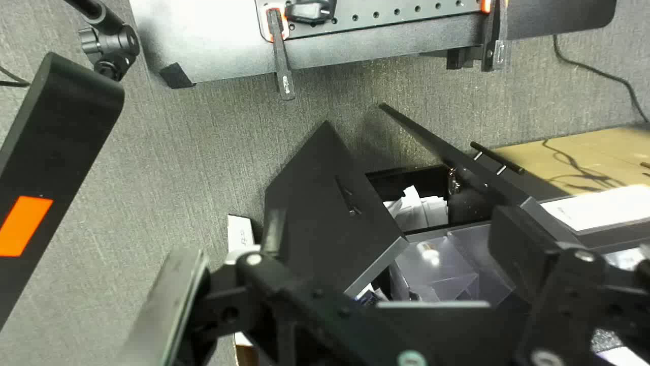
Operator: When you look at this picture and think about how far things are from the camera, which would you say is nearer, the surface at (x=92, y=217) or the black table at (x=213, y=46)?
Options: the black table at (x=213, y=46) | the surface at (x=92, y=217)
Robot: the black table at (x=213, y=46)
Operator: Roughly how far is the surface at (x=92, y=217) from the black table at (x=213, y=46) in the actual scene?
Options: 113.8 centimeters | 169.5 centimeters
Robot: 113.8 centimeters
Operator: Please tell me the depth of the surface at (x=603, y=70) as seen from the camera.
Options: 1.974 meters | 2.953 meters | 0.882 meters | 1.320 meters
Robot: 1.320 meters
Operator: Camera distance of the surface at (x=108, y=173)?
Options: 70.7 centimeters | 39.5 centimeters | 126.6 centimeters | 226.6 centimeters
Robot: 126.6 centimeters
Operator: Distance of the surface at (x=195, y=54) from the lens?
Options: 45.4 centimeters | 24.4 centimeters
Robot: 45.4 centimeters
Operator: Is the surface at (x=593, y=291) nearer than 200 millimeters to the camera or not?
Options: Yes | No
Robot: Yes
